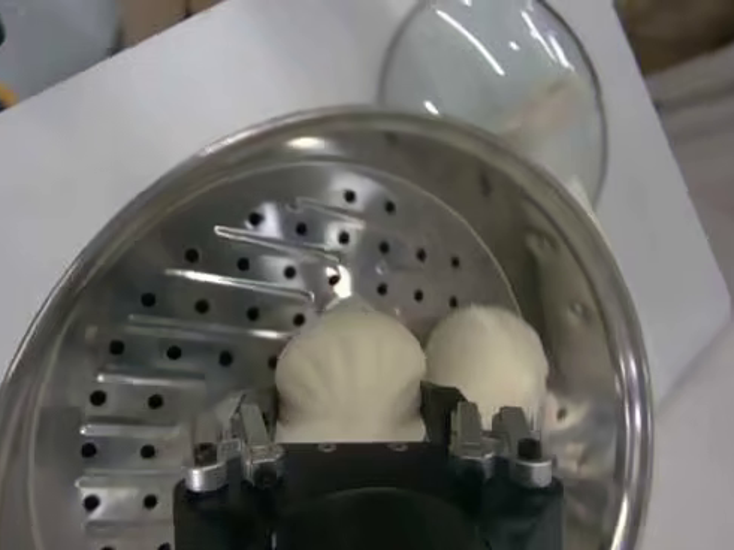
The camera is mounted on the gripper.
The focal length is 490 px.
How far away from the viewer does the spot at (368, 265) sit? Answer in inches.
Roughly 10.7 inches.
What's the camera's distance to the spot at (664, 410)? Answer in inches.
Roughly 24.0 inches.
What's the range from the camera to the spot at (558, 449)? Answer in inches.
Roughly 11.8 inches.
